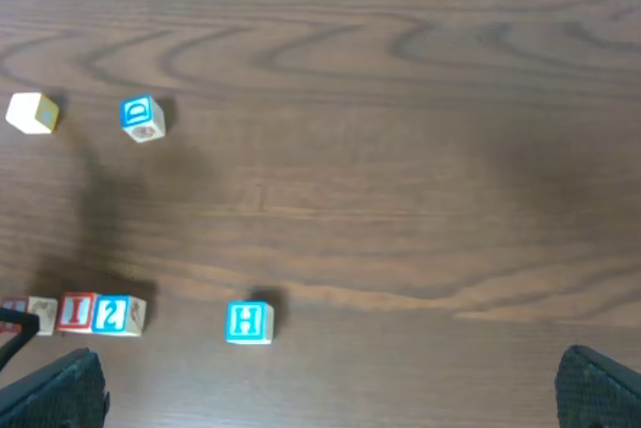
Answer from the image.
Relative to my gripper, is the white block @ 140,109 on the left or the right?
left

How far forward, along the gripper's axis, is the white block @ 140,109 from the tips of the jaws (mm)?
about 366 millimetres

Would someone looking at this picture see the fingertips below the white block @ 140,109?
yes

